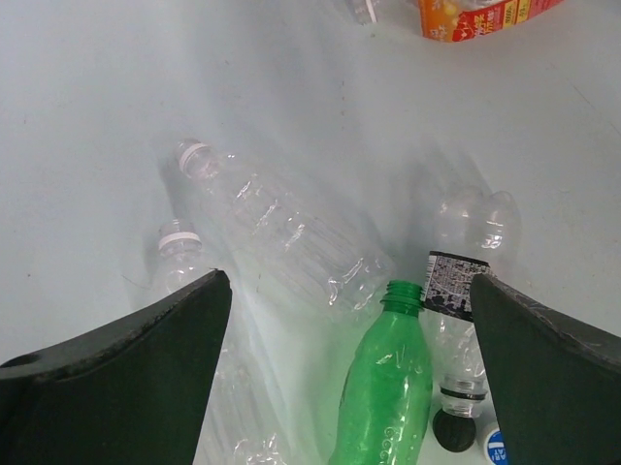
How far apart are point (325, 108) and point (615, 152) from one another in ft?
0.814

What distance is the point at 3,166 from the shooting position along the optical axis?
44.8cm

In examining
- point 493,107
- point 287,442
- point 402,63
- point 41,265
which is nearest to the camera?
point 287,442

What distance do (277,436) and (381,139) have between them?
25.6 centimetres

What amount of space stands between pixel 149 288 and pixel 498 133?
1.073 ft

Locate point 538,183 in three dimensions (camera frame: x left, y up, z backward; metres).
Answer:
(-0.185, 0.040, -0.321)

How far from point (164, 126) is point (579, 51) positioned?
0.387 metres

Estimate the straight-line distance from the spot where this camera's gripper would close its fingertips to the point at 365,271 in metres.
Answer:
0.190

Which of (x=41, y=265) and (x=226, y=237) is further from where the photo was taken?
(x=41, y=265)

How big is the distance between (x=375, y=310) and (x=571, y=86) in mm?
255

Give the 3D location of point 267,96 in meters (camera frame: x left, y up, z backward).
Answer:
(0.040, 0.129, -0.400)

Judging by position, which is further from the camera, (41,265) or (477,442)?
(41,265)

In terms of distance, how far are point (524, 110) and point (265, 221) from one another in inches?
9.53

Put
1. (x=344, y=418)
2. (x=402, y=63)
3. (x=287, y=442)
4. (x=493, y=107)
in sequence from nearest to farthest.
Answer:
(x=344, y=418)
(x=287, y=442)
(x=493, y=107)
(x=402, y=63)

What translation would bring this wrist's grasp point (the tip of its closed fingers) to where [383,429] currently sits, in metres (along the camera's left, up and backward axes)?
(-0.033, -0.106, -0.108)

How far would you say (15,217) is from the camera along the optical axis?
42.8 cm

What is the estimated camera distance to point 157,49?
1.462ft

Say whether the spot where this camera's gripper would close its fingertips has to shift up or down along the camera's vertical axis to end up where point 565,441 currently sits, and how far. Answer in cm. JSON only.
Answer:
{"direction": "down", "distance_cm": 2.6}

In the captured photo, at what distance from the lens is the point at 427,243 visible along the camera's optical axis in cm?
33.0

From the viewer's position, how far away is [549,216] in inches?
12.30

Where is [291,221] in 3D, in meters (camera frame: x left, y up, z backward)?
(0.015, 0.010, -0.362)

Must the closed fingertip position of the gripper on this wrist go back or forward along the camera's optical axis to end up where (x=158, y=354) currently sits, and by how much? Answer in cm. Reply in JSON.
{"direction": "back", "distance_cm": 4.0}

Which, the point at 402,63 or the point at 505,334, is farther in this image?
the point at 402,63

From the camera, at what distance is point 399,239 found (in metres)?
0.336

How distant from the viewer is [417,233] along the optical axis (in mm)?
334

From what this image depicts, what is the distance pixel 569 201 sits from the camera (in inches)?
12.27

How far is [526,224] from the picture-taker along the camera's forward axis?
0.316 m
